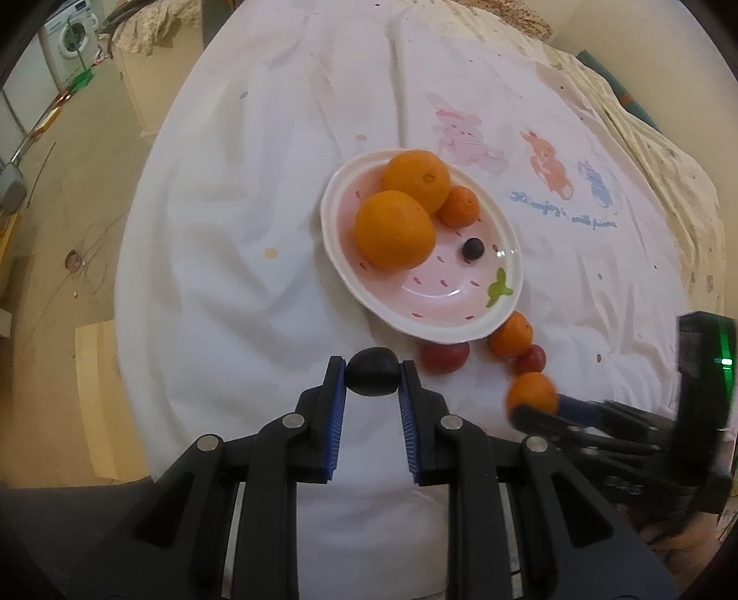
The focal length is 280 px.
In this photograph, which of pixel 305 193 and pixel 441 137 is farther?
pixel 441 137

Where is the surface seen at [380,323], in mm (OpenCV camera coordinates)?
(7, 21, 215)

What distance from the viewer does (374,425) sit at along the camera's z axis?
0.186 meters

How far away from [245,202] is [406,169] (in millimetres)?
135

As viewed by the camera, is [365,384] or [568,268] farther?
[568,268]

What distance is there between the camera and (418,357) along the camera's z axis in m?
0.218

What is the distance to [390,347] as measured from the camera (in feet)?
0.699

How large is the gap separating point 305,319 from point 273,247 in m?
0.057

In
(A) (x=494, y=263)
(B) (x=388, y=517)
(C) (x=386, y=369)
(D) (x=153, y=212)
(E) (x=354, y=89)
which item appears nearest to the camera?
(C) (x=386, y=369)

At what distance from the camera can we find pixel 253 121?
210 millimetres

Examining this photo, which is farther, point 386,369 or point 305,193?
point 305,193

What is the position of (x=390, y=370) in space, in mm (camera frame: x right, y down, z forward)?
(8, 29, 109)

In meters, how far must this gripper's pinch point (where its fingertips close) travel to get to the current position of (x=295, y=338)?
0.076

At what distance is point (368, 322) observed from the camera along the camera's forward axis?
0.212m

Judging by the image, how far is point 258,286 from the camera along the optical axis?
0.593 ft

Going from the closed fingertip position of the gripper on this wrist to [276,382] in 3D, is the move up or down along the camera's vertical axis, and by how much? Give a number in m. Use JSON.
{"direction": "down", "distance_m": 0.022}

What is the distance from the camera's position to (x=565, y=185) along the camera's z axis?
36.6cm

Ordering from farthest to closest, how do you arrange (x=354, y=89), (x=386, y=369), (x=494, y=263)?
(x=354, y=89) > (x=494, y=263) > (x=386, y=369)

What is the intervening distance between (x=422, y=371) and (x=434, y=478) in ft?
0.507

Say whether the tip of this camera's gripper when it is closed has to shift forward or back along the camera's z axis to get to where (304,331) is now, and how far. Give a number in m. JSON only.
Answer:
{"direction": "forward", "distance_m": 0.060}

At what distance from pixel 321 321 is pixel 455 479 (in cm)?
15.0

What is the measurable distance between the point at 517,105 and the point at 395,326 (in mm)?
521

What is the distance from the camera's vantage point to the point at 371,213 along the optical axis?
7.80 inches

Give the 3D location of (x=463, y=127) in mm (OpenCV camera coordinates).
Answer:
(133, -240, 338)

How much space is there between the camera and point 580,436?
0.124 meters

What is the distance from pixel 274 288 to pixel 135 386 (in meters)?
0.141

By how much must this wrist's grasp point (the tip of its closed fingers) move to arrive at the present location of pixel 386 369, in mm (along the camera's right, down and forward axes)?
(6, -6, -21)
